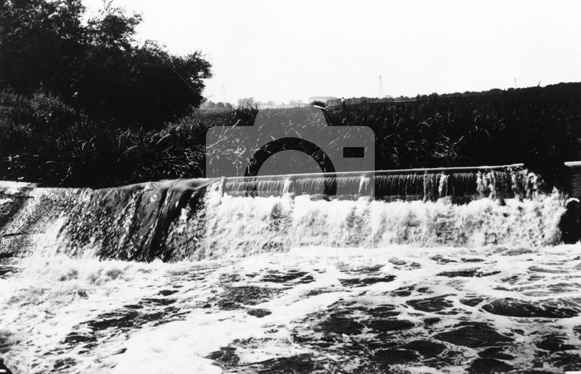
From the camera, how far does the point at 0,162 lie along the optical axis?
28.0 feet

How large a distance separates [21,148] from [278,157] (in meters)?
4.60

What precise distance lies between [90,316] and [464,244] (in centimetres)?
372

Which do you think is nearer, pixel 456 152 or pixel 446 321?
pixel 446 321

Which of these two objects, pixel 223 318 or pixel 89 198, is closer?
pixel 223 318

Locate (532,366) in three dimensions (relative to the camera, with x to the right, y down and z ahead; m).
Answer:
(1.38, 1.02, 2.89)

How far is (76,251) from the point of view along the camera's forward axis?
6621 millimetres

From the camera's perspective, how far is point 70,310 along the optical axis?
4.45 m

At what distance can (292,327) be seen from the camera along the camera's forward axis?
3674mm

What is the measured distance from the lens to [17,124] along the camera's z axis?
932 cm

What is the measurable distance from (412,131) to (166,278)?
4.07 m

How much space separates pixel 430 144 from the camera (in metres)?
7.18

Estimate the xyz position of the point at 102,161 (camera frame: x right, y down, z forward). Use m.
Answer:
(-2.90, -0.39, 7.83)

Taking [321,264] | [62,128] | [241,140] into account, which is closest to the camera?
[321,264]

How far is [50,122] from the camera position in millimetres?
10125

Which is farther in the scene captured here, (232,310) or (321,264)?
(321,264)

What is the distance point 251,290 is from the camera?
15.1ft

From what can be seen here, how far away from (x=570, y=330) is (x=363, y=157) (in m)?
4.19

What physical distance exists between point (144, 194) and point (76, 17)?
33.1ft

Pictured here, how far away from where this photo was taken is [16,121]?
9633 millimetres

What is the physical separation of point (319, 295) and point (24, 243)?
15.7 feet

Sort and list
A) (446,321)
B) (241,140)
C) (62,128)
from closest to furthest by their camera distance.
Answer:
(446,321)
(241,140)
(62,128)

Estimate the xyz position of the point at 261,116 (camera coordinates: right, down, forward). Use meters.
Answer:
(-0.49, -1.19, 8.57)
